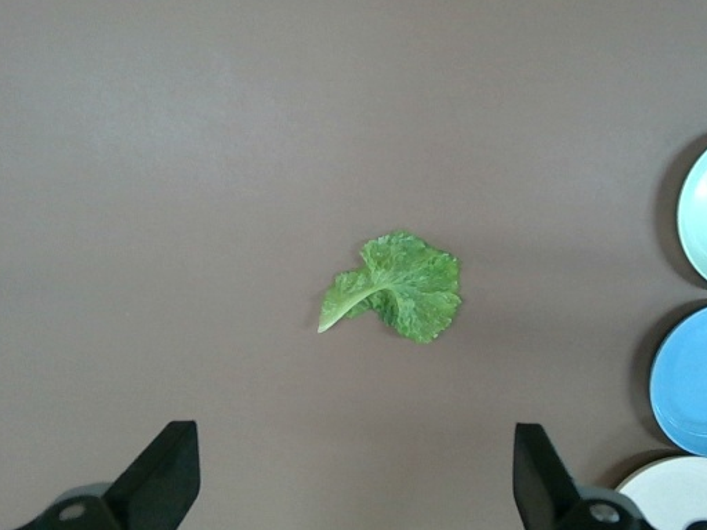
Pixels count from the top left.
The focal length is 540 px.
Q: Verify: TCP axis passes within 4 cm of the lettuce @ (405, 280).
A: yes
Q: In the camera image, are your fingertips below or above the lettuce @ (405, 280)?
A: below
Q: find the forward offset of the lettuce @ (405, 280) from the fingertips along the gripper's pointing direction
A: ~44.4 cm
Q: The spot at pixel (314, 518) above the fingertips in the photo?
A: no
